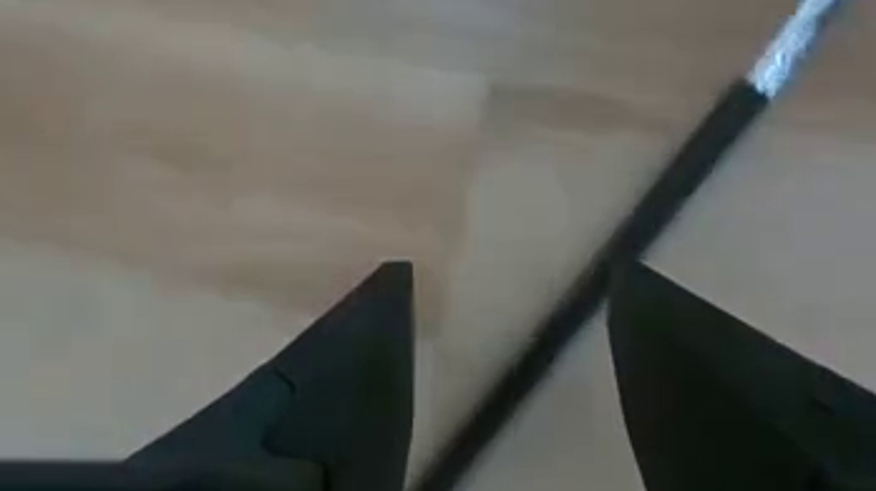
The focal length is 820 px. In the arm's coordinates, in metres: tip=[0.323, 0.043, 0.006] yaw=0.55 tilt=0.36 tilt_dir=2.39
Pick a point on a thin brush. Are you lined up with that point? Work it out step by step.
Thin brush: pixel (733, 107)
Where the gripper would land: (515, 263)
Offset right in the picture ≈ 0.034 m
Offset up in the picture ≈ 0.025 m
Picture right, in the arm's axes = (cos(yaw), sin(yaw)) = (cos(0.55), sin(0.55)) = (0.853, 0.523)
Picture up, in the arm's axes = (-sin(yaw), cos(yaw)) = (-0.523, 0.853)
Move = offset right × picture right + offset up × picture up = 0.034 × (0.853, 0.523) + 0.025 × (-0.523, 0.853) = (0.016, 0.039) m
Goal = tip + move = (0.323, 0.043) + (0.016, 0.039) = (0.339, 0.082) m
Length of the move = √(0.016² + 0.039²) = 0.042 m
Lined up (within 0.02 m)? 0.042 ≥ 0.02, so no
